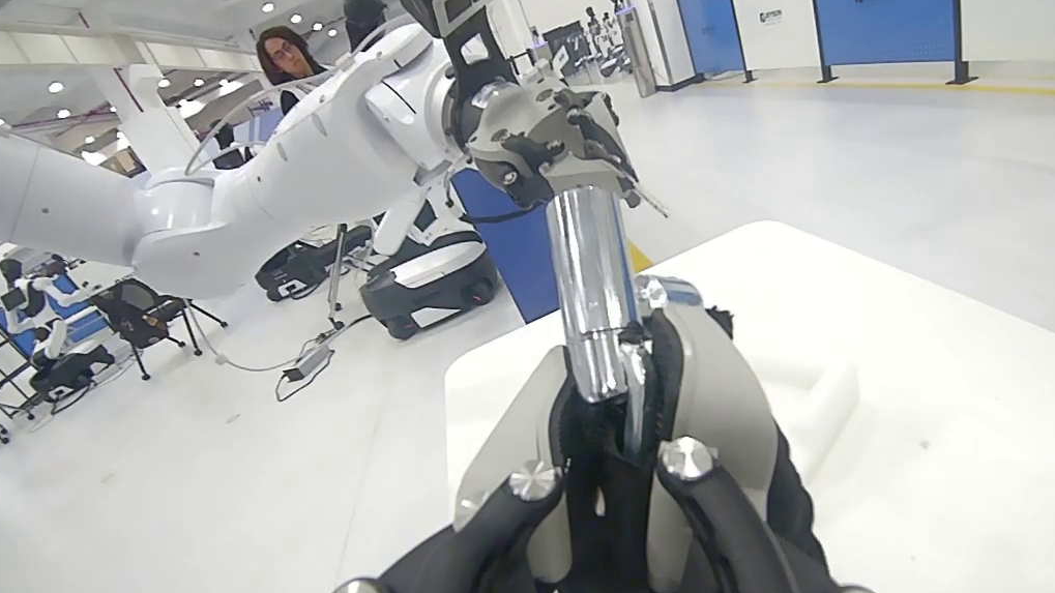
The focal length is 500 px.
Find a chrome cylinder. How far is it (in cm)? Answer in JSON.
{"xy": [588, 292], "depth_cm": 11.2}
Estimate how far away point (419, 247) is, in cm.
294.7
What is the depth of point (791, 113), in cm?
375.6
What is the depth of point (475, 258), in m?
2.76
